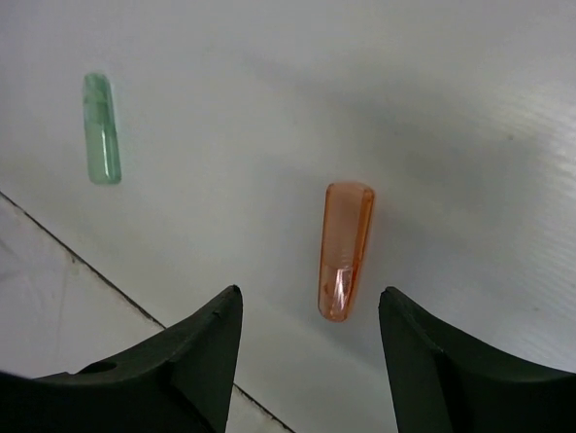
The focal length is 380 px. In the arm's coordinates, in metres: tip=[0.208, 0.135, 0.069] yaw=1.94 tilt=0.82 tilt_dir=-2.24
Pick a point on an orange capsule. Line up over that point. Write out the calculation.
Orange capsule: pixel (348, 209)
Going straight down, the gripper lands at: (380, 252)
Error right in the picture ≈ -0.016 m
Error up in the picture ≈ 0.025 m
Picture right, in the arm's axes = (cos(yaw), sin(yaw)) = (cos(1.94), sin(1.94)) = (-0.361, 0.933)
Picture up, in the arm's axes = (-sin(yaw), cos(yaw)) = (-0.933, -0.361)
Move = error right · picture right + error up · picture up = -0.016 · (-0.361, 0.933) + 0.025 · (-0.933, -0.361) = (-0.018, -0.024) m
Goal = tip + move = (0.208, 0.135) + (-0.018, -0.024) = (0.190, 0.111) m
Length of the move = √((-0.018)² + (-0.024)²) = 0.030 m
Lined up already (within 0.02 m)? 0.030 ≥ 0.02, so no
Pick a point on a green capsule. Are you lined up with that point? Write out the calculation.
Green capsule: pixel (100, 130)
Going straight down, the gripper lands at: (380, 252)
Error right in the picture ≈ -0.224 m
Error up in the picture ≈ 0.079 m
Picture right, in the arm's axes = (cos(yaw), sin(yaw)) = (cos(1.94), sin(1.94)) = (-0.361, 0.933)
Picture up, in the arm's axes = (-sin(yaw), cos(yaw)) = (-0.933, -0.361)
Move = error right · picture right + error up · picture up = -0.224 · (-0.361, 0.933) + 0.079 · (-0.933, -0.361) = (0.007, -0.238) m
Goal = tip + move = (0.208, 0.135) + (0.007, -0.238) = (0.215, -0.103) m
Length of the move = √(0.007² + (-0.238)²) = 0.238 m
Lined up (within 0.02 m)? 0.238 ≥ 0.02, so no
